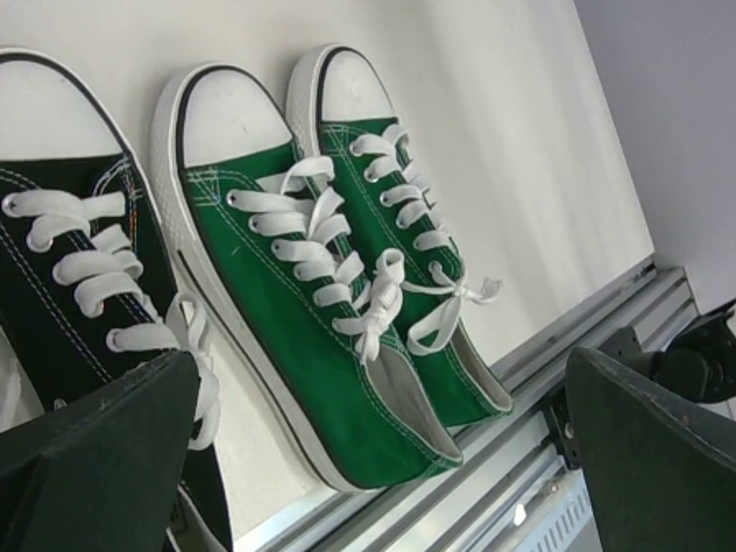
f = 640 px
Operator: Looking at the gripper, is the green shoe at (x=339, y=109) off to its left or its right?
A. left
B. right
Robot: A. left
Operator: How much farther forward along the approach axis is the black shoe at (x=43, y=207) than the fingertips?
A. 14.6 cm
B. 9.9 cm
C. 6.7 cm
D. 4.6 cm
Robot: B. 9.9 cm
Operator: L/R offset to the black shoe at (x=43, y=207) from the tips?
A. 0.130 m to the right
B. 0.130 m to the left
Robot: B. 0.130 m to the left
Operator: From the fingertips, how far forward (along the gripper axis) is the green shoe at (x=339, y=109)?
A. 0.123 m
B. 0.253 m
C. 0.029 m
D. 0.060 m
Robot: B. 0.253 m
